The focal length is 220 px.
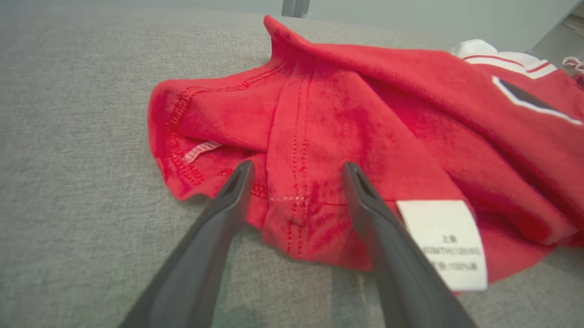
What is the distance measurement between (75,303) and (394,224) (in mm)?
118

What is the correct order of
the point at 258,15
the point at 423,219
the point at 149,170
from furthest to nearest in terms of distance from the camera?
the point at 258,15 → the point at 149,170 → the point at 423,219

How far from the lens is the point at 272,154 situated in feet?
0.358

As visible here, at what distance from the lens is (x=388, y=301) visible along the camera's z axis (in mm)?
63

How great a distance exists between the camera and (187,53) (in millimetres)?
174

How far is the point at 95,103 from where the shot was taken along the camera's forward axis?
0.129m

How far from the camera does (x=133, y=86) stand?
5.59 inches

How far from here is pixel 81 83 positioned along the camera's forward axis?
0.447 ft

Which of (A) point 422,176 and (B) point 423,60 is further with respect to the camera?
(B) point 423,60

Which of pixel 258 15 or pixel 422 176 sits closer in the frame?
pixel 422 176

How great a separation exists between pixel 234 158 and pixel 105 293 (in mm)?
75

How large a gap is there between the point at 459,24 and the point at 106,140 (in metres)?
0.964

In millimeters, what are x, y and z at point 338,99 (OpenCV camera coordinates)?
(26, -32, 124)

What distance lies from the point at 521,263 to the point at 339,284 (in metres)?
0.098

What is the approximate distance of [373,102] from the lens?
0.371 ft

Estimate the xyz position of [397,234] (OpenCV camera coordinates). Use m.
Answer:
(0.033, 0.024, 0.068)

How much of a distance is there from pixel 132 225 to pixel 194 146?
46 mm

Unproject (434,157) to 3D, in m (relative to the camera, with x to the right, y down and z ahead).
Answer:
(0.067, 0.000, 0.104)

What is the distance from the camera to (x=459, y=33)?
2.369ft

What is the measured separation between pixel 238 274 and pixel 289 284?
2.2 cm

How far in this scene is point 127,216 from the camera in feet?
0.317

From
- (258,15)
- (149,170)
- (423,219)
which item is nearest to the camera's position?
(423,219)
